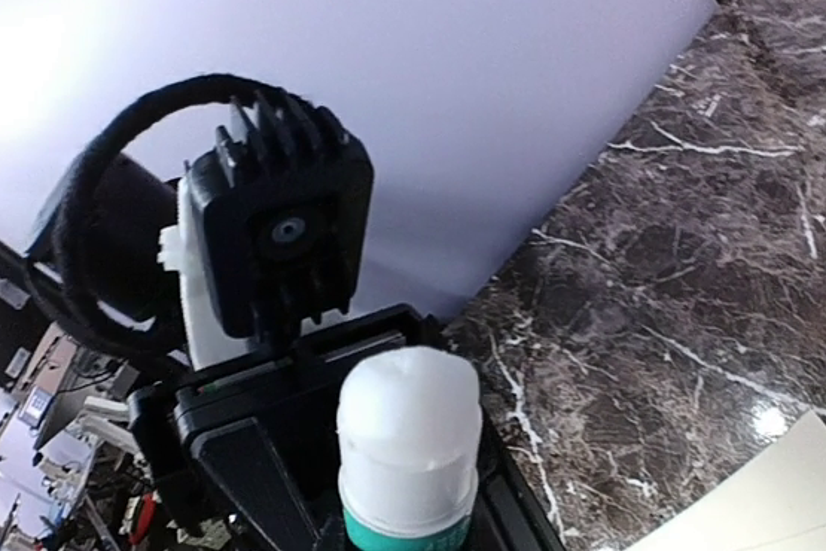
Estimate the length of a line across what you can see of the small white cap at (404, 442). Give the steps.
Real size ~ 1.9 cm
Opposite edges: (340, 442), (478, 442)
Size in pixels = 478 - 340 = 138 px
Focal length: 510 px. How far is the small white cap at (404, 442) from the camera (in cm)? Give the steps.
Depth = focal length * real size / size in pixels = 510 * 1.9 / 138 = 7.0 cm
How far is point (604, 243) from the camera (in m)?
0.55
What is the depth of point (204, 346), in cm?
14.3
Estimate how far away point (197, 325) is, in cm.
13.8
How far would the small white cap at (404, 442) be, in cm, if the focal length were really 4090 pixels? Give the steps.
Depth = focal length * real size / size in pixels = 4090 * 1.9 / 138 = 56.3 cm
